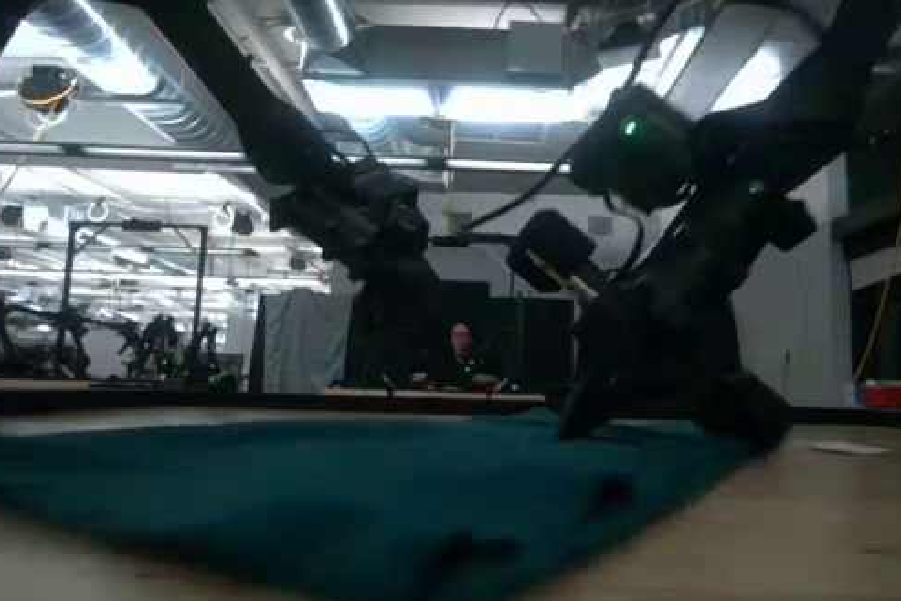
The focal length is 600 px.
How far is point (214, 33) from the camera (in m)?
0.563
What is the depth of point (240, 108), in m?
0.592
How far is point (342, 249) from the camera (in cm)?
62.0
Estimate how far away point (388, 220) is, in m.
0.596
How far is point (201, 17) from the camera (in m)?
0.555
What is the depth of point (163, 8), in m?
0.536
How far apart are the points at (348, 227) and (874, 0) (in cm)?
47.6
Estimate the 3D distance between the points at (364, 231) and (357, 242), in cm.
1.8
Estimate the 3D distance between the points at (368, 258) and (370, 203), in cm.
8.8
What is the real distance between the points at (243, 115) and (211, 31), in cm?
7.7
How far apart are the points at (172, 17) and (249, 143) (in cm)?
12.5
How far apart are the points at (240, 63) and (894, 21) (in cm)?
54.7
